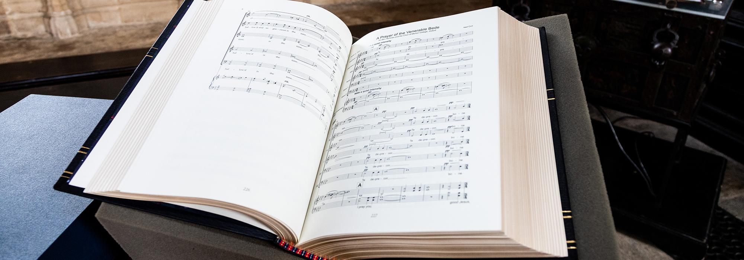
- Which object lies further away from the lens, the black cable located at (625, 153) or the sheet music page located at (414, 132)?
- The black cable is farther.
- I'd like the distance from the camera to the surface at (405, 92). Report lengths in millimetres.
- About 677 mm.
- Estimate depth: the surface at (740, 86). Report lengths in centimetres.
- 168.3 cm or so.
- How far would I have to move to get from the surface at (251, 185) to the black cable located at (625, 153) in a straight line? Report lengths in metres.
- Just about 1.108 m.
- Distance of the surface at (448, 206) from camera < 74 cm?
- Yep
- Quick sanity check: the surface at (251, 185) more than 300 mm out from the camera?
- Yep
